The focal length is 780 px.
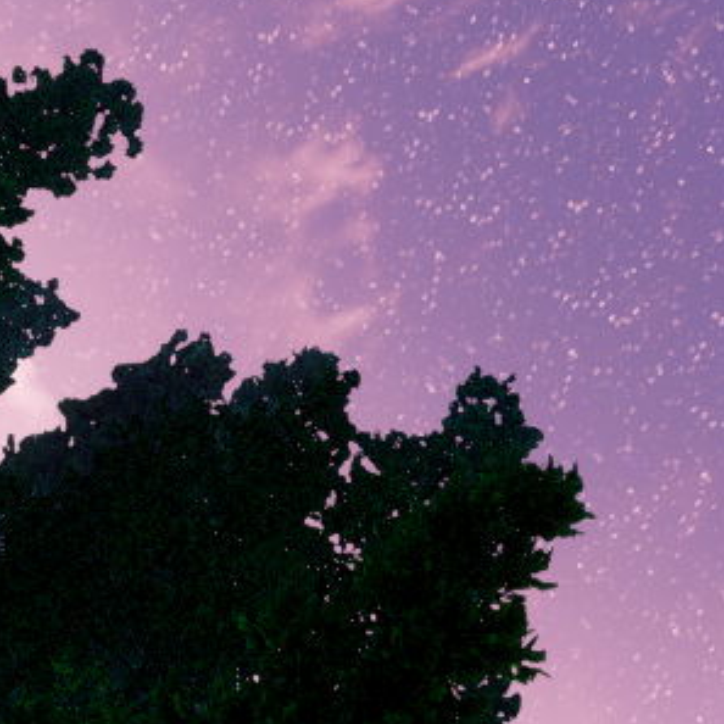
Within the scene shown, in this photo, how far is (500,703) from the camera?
6565 centimetres

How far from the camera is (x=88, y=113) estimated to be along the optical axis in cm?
6835

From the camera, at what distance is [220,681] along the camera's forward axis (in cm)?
1462

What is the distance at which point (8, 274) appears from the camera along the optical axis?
216 feet

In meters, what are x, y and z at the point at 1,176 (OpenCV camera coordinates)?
(-28.88, -15.01, 61.98)

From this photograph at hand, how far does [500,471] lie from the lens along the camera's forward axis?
19.5m

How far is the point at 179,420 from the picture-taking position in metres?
62.3

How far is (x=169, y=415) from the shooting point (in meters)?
65.0

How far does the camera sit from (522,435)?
70.8 m

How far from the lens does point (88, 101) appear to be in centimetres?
7326

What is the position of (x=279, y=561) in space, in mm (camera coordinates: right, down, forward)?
(-5105, 12156, 48505)
